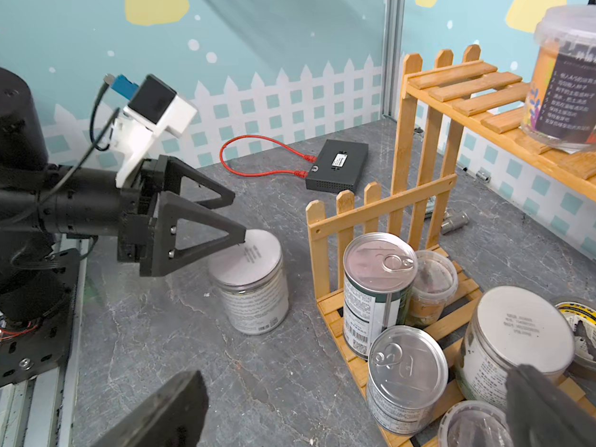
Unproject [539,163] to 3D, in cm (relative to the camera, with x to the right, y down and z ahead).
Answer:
(16.1, -3.7, 18.7)

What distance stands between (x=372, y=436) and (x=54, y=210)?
1.170ft

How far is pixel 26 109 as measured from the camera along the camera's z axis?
0.262 metres

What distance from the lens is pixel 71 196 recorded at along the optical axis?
0.313 m

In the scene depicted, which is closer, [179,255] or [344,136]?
[179,255]

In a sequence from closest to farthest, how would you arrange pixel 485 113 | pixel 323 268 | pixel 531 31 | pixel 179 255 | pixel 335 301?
pixel 485 113 < pixel 179 255 < pixel 323 268 < pixel 335 301 < pixel 531 31

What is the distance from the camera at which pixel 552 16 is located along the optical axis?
0.164 meters

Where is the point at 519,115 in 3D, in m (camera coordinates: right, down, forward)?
(0.172, -0.078, 0.219)

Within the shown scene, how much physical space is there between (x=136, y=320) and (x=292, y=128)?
21.33 inches

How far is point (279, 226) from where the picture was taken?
0.584m

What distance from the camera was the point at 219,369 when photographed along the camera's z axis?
412 millimetres

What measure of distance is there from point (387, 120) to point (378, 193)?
1.877 feet

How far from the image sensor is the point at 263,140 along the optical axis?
81.4 centimetres

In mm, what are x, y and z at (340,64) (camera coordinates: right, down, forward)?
(112, -376, 787)

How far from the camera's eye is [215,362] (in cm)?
42.0

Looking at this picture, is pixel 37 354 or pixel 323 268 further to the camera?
pixel 37 354

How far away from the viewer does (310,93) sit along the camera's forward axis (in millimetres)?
803

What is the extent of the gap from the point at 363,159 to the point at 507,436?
52.2 cm

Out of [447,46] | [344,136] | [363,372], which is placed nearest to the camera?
[363,372]

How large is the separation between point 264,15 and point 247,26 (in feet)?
0.142

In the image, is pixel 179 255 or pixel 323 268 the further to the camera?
pixel 323 268

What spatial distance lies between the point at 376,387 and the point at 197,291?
1.004 feet

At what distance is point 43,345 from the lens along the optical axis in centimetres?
46.0
